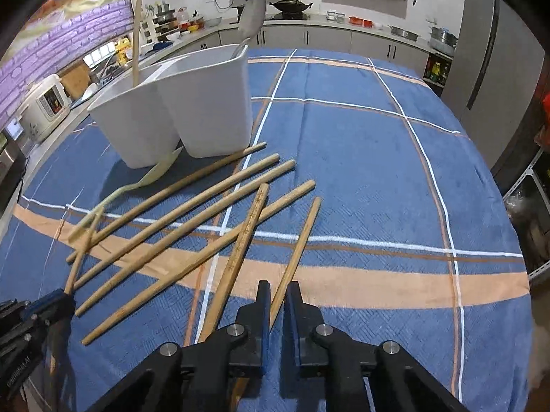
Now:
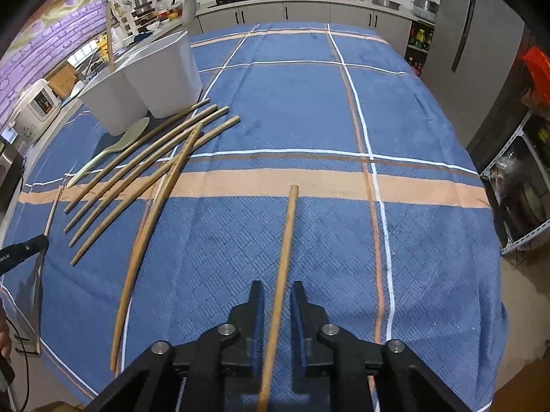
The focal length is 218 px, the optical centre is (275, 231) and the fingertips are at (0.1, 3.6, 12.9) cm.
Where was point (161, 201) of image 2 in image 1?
[223, 300]
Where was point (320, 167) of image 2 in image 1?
[414, 269]
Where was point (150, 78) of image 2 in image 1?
[193, 101]
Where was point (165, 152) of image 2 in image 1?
[210, 216]
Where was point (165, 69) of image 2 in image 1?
[216, 92]
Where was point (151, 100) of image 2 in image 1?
[189, 131]
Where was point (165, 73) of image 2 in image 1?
[218, 99]
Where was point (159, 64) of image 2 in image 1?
[210, 84]
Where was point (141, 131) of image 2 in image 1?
[167, 169]
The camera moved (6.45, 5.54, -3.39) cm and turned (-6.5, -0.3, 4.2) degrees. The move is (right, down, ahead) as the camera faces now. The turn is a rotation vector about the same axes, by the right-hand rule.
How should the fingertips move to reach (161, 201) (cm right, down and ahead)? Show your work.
Same point in image 1: (223, 300)
Lens distortion: too large to triangulate
Depth by eye: about 16.3 cm
Right of the camera: about -9.5 cm
Down from the camera: about -2.5 cm
Offset = (right, down, depth) - fingertips = (-9.5, -2.5, 16.3) - (0.1, 3.6, 12.9) = (-9.6, -6.1, 3.4) cm
Between the fingers? no
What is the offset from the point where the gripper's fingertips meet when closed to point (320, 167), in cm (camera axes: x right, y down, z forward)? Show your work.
Same point in image 1: (414, 269)
Lens distortion: too large to triangulate
Depth by eye: about 16.3 cm
Right of the camera: about 3.5 cm
Down from the camera: about -5.0 cm
Offset = (right, down, depth) - fingertips = (3.5, -5.0, 16.3) - (0.1, 3.6, 12.9) = (3.4, -8.6, 3.4) cm
Between the fingers? no
